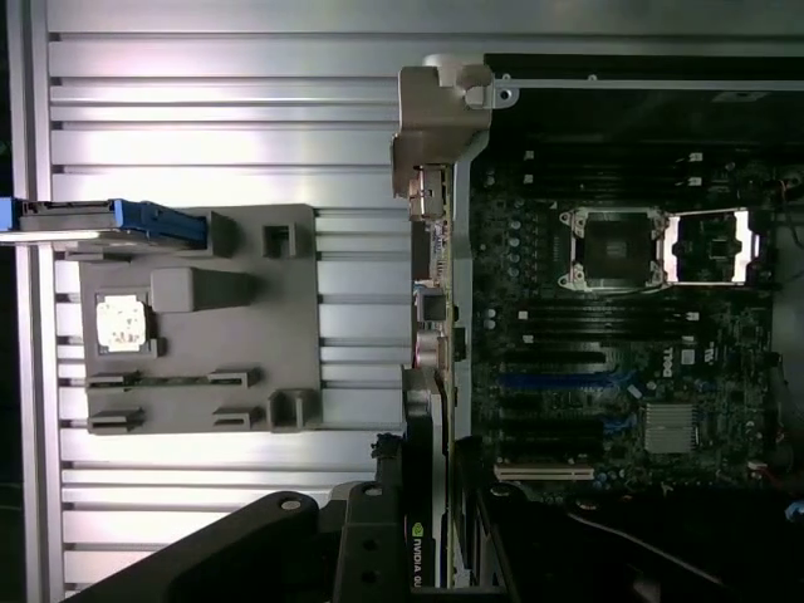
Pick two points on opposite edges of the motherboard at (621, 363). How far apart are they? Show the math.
Physical size ≈ 30.8 cm
Endpoints: (616, 490), (631, 146)
Size in pixels = sqrt((631 - 616)^2 + (490 - 146)^2) = 344 px
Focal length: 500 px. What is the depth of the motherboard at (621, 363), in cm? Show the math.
Depth = focal length * physical size / size in pixels = 500 * 30.8 / 344 = 44.8 cm
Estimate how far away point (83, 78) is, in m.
0.455
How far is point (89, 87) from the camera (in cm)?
45.4
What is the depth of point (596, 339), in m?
0.440
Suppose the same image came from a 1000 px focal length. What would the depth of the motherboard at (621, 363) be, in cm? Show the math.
Depth = focal length * physical size / size in pixels = 1000 * 30.8 / 344 = 89.5 cm
